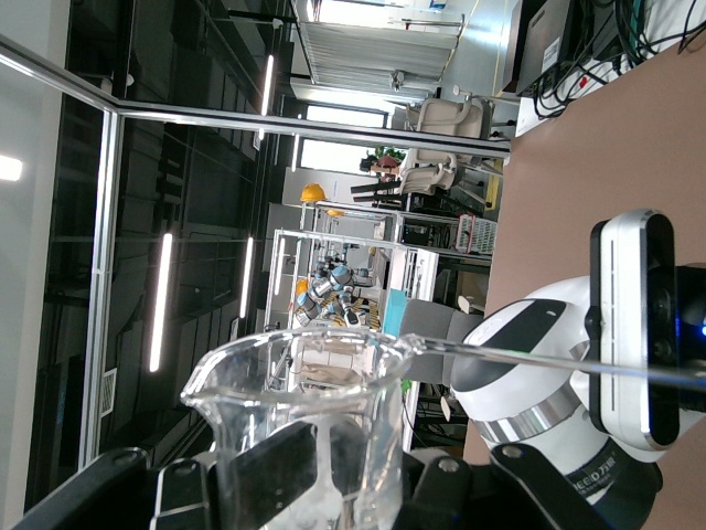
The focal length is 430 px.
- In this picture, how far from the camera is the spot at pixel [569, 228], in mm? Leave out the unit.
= 811
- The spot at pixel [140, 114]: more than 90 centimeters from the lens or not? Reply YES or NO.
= YES.
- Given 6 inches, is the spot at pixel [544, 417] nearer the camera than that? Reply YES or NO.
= NO.
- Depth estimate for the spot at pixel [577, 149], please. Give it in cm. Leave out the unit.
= 81.9
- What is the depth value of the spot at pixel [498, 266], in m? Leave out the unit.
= 1.194
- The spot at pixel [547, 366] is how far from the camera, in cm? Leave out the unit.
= 26.4
